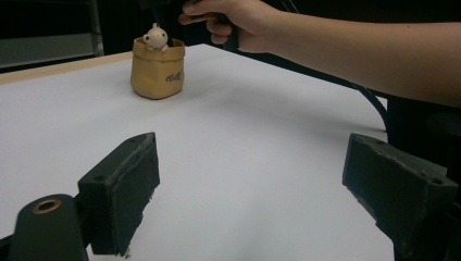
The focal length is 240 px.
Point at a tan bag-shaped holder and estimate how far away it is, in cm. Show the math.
Location: (158, 67)
Edges: (131, 67), (183, 70)
Span in pixels = sqrt((183 - 131)^2 + (70 - 67)^2) = 52 px
Real span: about 7.7 cm
Depth = focal length * real span / span in pixels = 240 * 7.7 / 52 = 35.5 cm
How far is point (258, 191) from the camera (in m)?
0.237
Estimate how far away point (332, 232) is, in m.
0.211
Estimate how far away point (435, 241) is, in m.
0.067
